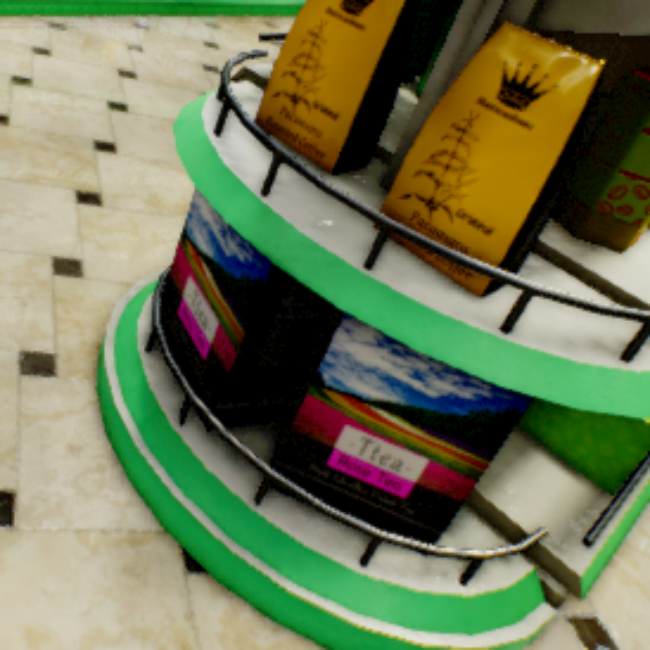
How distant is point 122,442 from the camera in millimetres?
1708

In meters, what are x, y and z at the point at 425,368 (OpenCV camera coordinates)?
(0.17, 0.07, 1.44)

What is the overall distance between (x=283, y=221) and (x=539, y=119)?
1.42ft

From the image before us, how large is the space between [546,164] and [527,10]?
31 centimetres

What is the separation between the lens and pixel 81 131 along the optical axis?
2918mm

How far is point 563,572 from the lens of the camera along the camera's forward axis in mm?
1841

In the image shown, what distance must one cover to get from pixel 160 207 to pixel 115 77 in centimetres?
122

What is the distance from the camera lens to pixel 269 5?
5.31 metres

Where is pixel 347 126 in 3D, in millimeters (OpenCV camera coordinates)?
(39, -392, 1477)

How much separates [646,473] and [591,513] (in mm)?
302

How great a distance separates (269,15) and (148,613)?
189 inches

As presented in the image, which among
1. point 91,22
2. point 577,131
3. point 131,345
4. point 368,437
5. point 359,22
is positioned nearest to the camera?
point 577,131

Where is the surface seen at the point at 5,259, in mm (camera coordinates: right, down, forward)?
(-943, -191, 2110)

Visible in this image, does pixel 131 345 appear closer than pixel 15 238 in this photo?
Yes

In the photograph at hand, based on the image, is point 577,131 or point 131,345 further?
point 131,345

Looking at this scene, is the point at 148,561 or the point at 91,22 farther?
the point at 91,22

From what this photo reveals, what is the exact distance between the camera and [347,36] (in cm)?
143

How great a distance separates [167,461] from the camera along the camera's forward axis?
1640 mm

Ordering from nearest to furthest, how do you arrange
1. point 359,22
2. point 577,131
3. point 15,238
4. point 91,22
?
point 577,131
point 359,22
point 15,238
point 91,22

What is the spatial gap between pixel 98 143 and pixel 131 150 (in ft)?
0.45

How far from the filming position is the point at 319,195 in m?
1.44

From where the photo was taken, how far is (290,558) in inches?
61.8

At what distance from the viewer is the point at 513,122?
1225 mm
